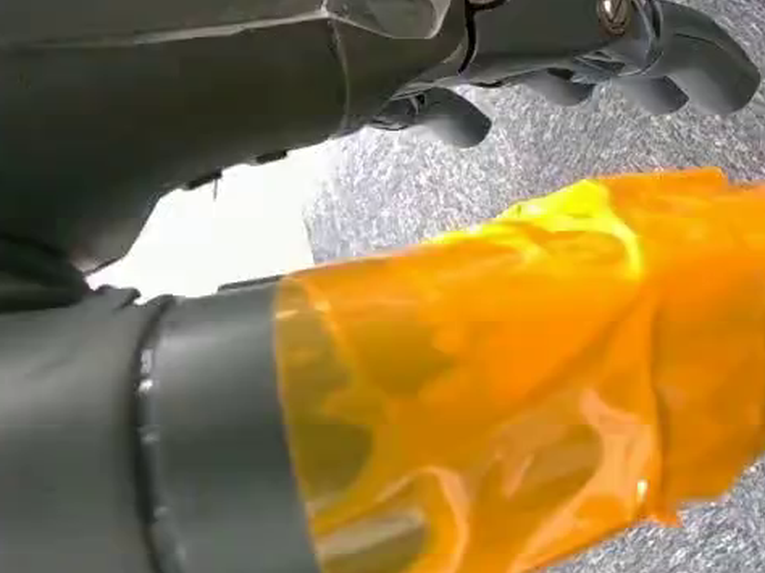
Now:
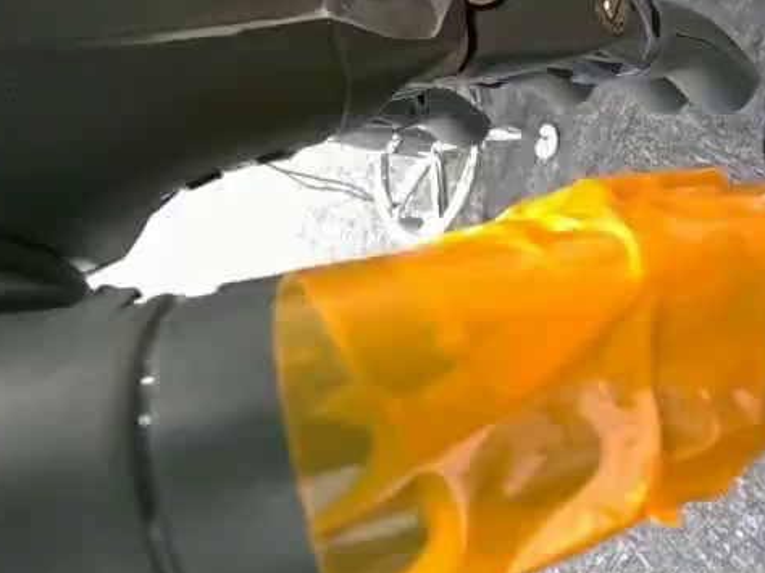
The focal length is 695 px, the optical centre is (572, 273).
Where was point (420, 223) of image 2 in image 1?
hidden
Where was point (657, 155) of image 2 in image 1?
out of view
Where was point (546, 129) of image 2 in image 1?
out of view
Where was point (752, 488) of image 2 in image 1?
out of view
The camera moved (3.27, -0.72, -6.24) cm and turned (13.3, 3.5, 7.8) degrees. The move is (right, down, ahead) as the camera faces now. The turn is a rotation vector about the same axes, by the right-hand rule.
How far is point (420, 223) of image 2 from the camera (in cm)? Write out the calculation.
Same point in image 1: hidden, so can't triangulate
Depth ≈ 109.4 cm
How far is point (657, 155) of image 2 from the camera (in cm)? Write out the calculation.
Same point in image 1: out of view, so can't triangulate
Depth ≈ 81.0 cm
